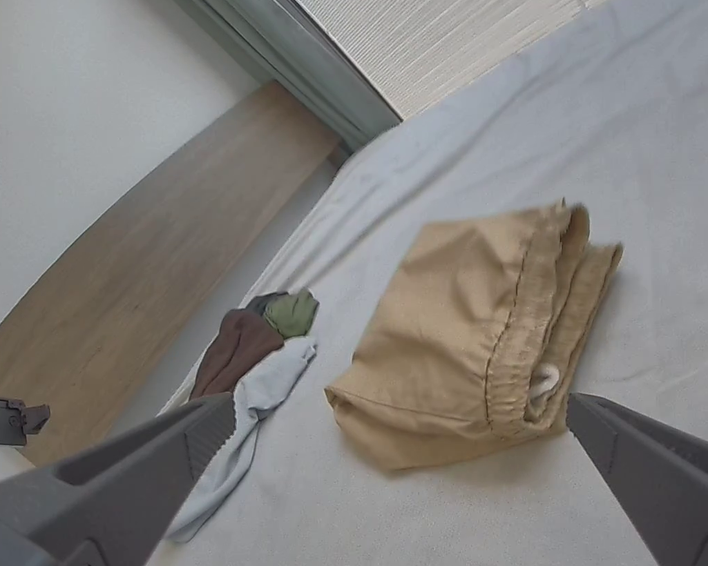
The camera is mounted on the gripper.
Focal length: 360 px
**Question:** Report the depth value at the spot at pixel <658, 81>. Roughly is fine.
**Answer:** 28 cm

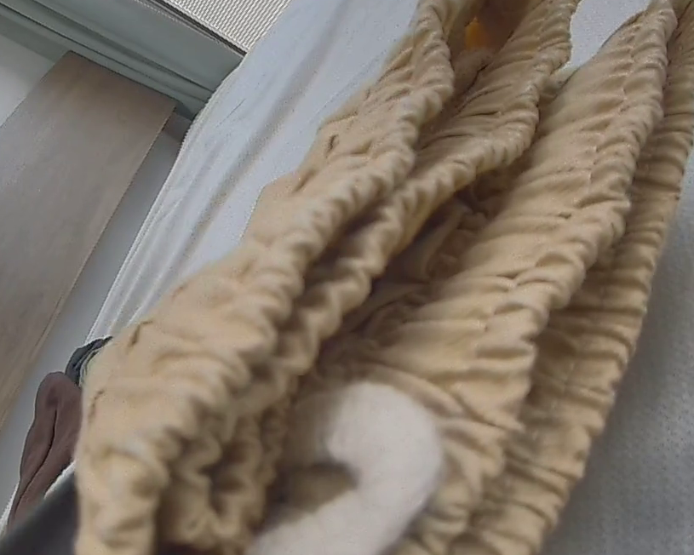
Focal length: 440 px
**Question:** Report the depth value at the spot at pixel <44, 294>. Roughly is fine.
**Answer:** 84 cm

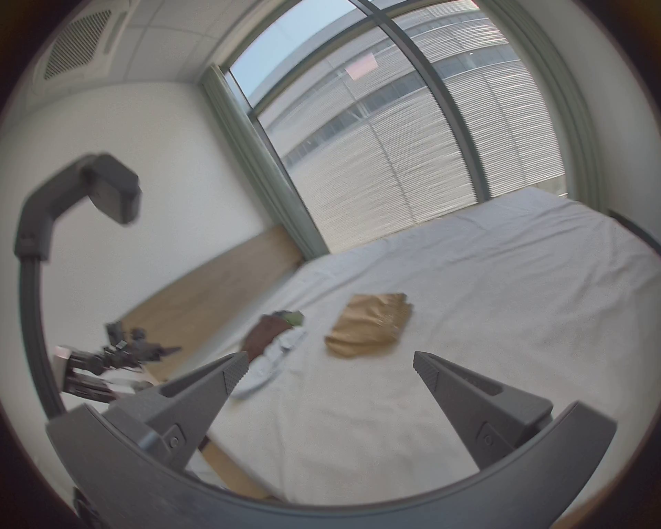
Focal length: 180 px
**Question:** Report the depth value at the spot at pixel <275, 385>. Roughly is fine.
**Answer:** 49 cm

